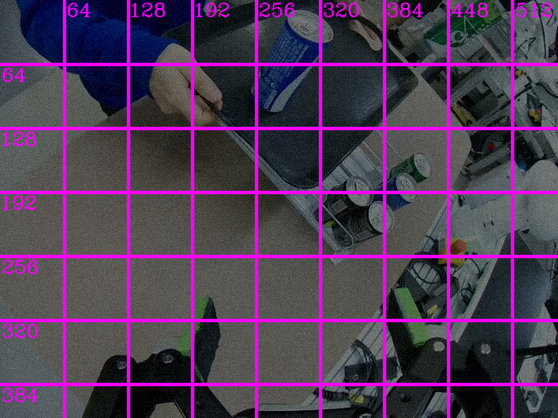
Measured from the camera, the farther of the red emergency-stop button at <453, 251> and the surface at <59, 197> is the red emergency-stop button at <453, 251>.
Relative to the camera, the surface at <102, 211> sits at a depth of 448 mm.
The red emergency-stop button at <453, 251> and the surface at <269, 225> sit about 574 mm from each other.
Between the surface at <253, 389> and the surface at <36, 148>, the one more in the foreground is the surface at <253, 389>.
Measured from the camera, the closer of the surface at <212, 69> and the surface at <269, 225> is the surface at <212, 69>.
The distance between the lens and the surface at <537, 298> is 897 mm.
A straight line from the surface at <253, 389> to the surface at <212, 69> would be 487 mm long.
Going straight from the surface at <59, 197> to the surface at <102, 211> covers 83 mm.
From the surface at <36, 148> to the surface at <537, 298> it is 2303 mm.
